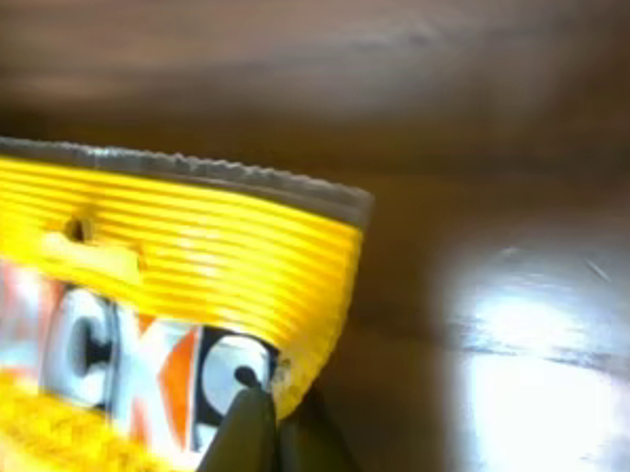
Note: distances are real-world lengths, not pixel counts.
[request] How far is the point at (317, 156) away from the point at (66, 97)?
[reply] 2.1 in
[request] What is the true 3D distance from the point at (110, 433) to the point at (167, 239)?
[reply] 1.4 in
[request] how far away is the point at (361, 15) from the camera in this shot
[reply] 3.6 in
